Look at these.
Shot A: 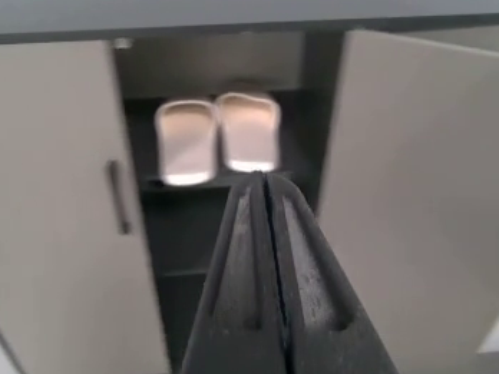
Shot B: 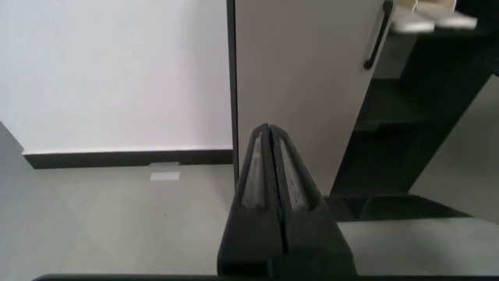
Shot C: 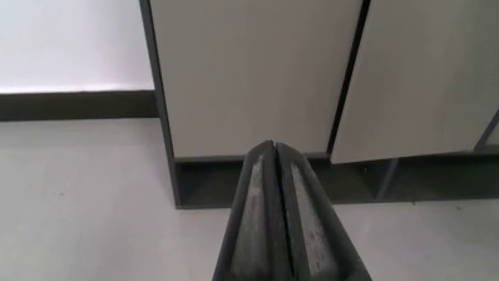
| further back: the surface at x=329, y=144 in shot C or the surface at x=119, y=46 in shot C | the surface at x=119, y=46 in shot C |
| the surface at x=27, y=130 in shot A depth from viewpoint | 0.369 metres |
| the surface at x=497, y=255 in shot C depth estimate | 0.551 metres |
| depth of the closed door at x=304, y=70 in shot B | 0.336 metres |
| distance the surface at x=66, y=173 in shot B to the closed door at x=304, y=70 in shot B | 0.705 metres |
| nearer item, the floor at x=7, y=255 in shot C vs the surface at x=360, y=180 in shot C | the floor at x=7, y=255 in shot C |
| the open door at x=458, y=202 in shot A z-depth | 0.402 metres |
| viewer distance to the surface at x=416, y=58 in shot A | 0.347 metres |
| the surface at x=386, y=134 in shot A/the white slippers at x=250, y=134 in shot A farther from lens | the white slippers at x=250, y=134 in shot A |
